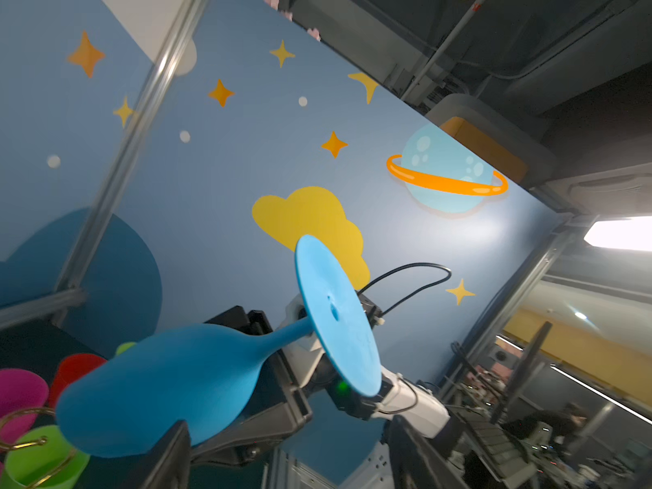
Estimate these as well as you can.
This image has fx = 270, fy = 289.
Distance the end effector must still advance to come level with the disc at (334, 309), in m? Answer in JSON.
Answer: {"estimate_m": 0.079}
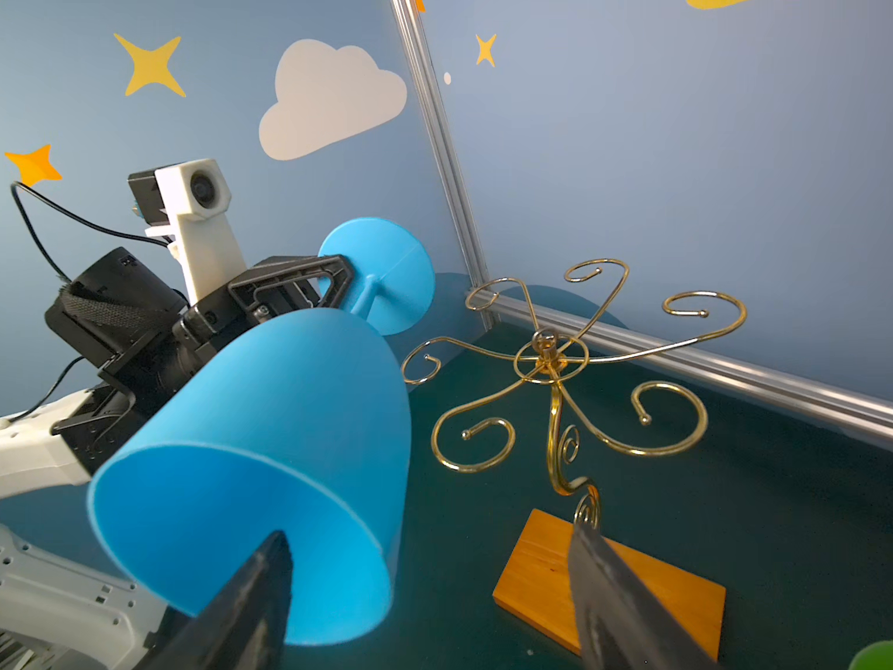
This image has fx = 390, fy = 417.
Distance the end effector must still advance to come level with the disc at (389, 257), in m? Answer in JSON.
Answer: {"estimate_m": 0.180}
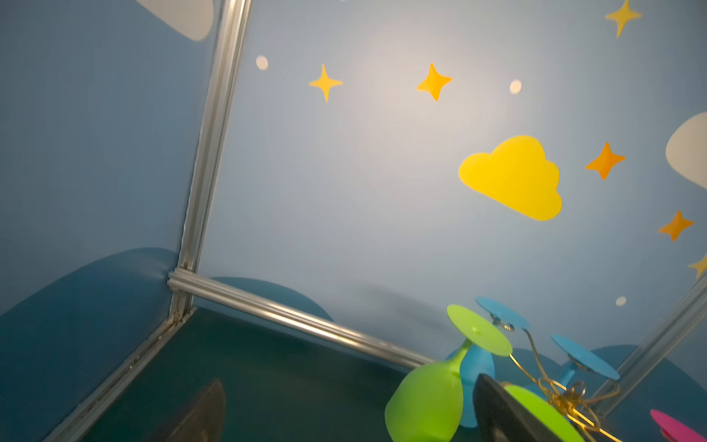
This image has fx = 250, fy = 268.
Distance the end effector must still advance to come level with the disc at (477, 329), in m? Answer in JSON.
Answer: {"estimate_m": 0.143}
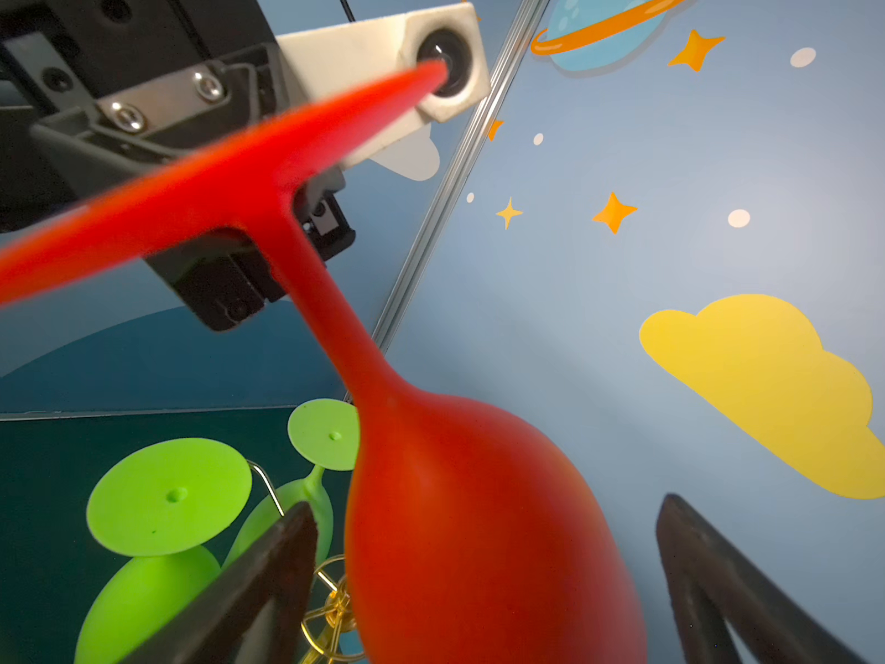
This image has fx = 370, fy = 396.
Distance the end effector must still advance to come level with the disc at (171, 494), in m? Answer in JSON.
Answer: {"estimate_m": 0.091}
